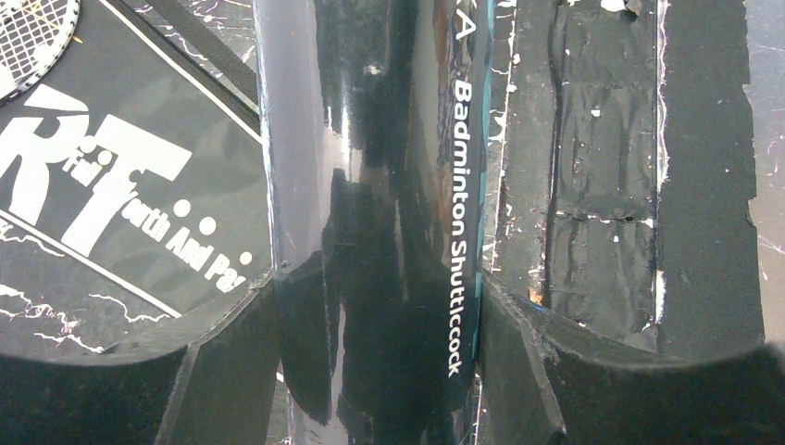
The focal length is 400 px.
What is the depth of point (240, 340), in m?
0.091
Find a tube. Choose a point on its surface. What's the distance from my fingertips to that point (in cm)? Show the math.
Where the fingertips would meet: at (379, 274), depth ≈ 14.9 cm
Tube: at (374, 65), depth ≈ 8.7 cm
Forward = object depth - fingertip depth = 8.7 - 14.9 = -6.2 cm
Right of the fingertips ≈ 0.0 cm
Down from the fingertips ≈ -5.3 cm
Distance = sqrt(forward^2 + right^2 + down^2) = sqrt((-6.2)^2 + 0.0^2 + (-5.3)^2) = 8.2 cm
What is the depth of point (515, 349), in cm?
9.0
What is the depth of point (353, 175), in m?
0.093
